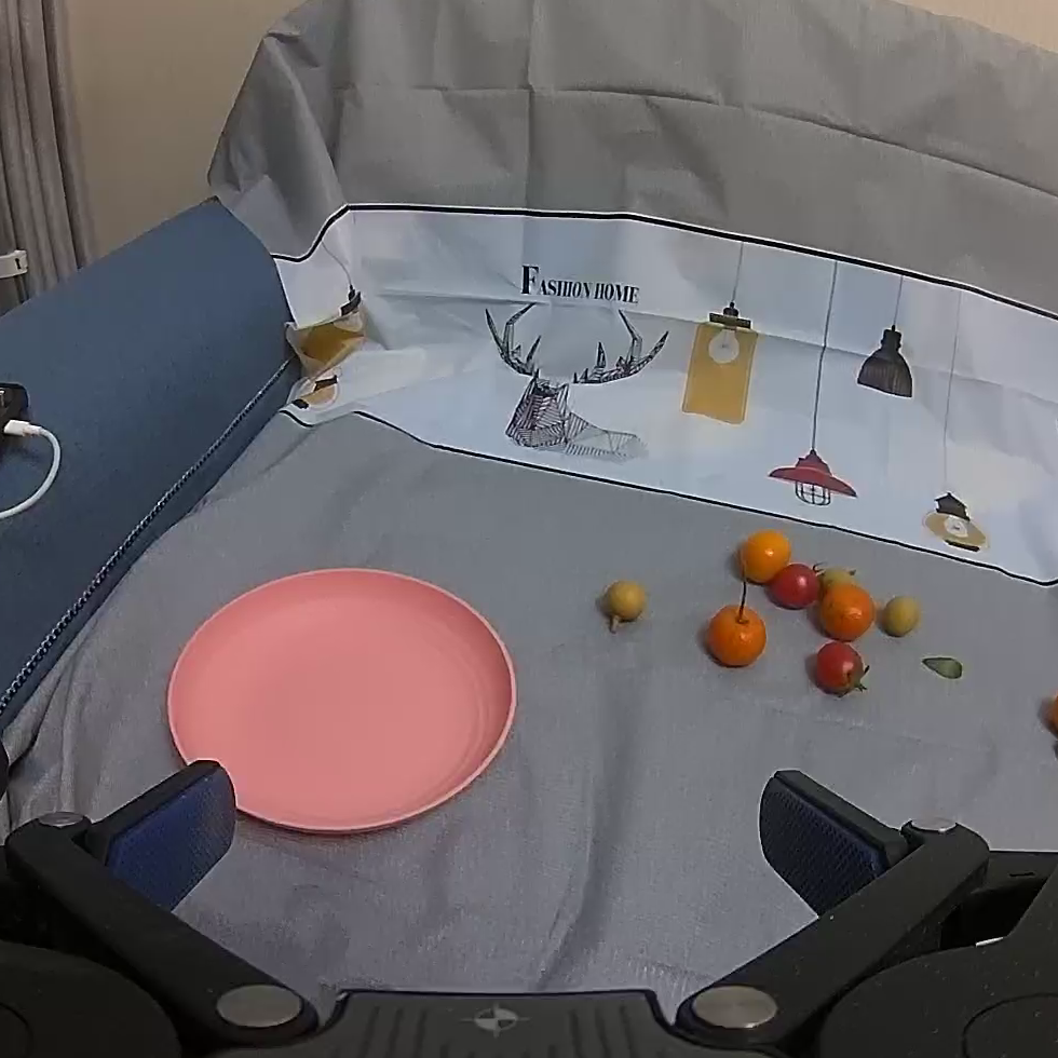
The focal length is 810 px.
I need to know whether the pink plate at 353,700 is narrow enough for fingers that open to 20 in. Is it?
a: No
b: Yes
b

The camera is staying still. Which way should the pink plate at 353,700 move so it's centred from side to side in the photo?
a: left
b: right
b

